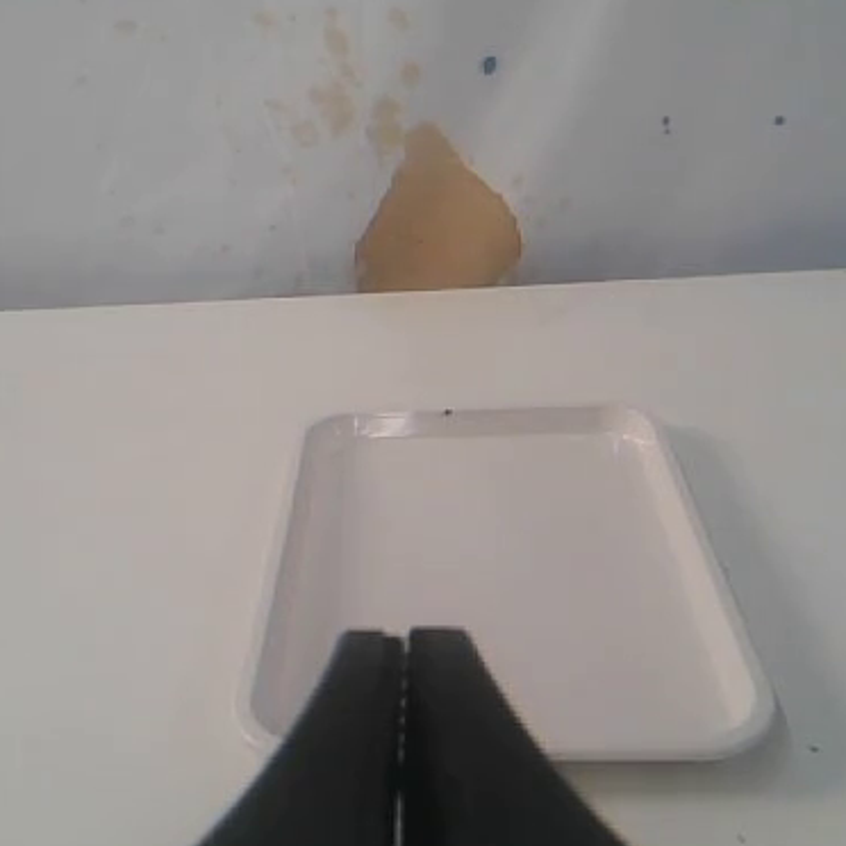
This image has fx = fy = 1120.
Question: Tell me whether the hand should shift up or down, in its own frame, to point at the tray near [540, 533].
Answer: Down.

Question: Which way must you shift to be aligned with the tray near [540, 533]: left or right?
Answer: Right.

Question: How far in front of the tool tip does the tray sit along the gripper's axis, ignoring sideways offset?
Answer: 323 millimetres.

